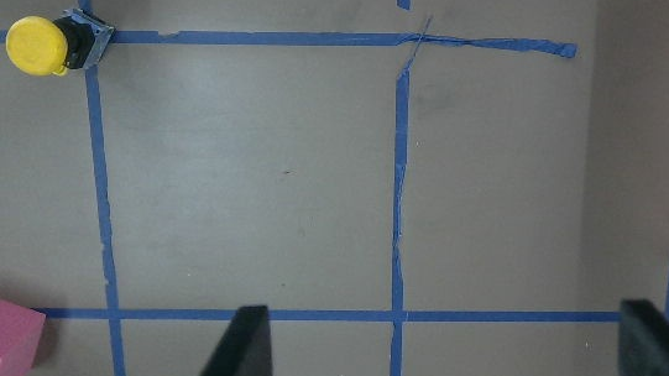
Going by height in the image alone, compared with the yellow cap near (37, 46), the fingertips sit lower.
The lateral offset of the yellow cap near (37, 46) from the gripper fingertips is 25 cm to the left.
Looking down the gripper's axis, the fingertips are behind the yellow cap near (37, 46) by 21 cm.
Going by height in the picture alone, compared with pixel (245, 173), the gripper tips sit lower.
